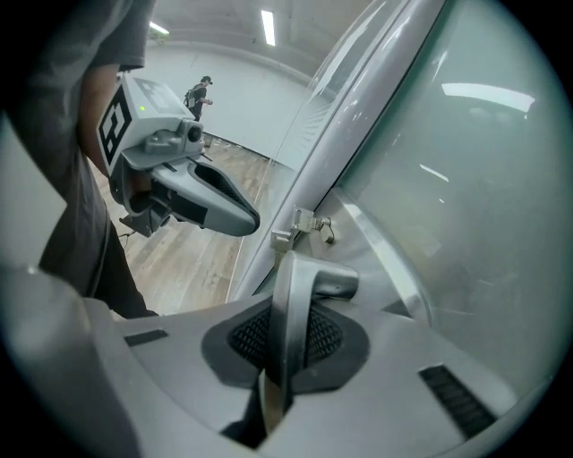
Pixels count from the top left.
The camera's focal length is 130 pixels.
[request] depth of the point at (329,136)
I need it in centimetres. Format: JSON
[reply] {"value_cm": 15.2}
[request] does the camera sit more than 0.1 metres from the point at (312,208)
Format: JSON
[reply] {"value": true}
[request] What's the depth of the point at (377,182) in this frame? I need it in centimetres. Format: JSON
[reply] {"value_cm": 11.8}
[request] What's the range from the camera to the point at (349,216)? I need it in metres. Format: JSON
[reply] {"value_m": 0.132}
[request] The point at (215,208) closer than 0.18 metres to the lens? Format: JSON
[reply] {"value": true}
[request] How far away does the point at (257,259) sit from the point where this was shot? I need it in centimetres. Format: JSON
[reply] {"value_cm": 26.5}
